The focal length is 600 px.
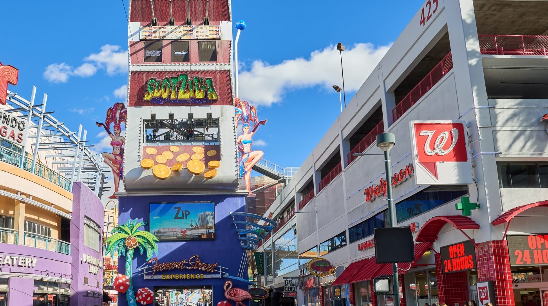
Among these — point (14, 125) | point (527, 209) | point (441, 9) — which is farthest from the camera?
point (14, 125)

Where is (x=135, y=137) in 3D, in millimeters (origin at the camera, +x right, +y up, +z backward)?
(-9942, 1125, -42100)

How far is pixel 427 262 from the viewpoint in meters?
29.5

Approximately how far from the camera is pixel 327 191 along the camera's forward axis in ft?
155

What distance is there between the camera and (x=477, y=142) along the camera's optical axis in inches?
957

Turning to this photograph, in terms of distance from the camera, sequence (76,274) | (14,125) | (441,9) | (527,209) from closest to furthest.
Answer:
(527,209) → (441,9) → (14,125) → (76,274)

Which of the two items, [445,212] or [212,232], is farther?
[212,232]

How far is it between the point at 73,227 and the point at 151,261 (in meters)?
6.01

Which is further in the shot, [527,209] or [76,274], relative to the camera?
[76,274]

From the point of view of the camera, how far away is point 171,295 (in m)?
52.5

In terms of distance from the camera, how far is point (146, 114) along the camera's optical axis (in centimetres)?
4241

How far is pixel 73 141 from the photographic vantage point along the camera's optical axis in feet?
136

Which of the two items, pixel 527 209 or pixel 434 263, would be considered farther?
pixel 434 263

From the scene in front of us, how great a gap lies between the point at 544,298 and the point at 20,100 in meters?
28.7

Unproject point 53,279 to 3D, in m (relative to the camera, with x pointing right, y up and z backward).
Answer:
(-13.39, -7.70, -34.98)

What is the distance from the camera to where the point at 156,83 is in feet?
141

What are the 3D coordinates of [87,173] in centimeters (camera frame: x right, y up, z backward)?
(-1832, -205, -5705)

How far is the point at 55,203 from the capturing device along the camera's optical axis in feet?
118

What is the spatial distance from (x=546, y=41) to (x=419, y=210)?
9.44m

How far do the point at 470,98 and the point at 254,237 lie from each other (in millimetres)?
24140

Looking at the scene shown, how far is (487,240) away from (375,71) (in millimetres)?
15291

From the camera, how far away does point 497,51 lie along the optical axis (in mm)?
26153

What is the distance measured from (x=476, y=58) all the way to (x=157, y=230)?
25.8m
